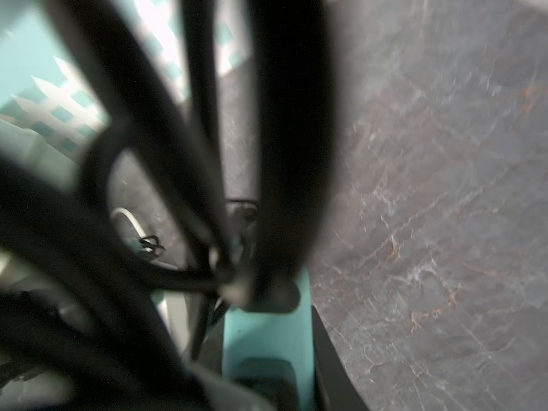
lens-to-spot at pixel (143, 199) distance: 0.38 m.
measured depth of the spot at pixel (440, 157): 0.22 m.
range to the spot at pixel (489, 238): 0.19 m.
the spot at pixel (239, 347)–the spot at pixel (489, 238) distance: 0.21 m.
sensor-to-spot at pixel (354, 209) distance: 0.23 m.
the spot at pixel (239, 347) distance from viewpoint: 0.06 m.
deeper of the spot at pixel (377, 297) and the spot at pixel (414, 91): The spot at pixel (414, 91).
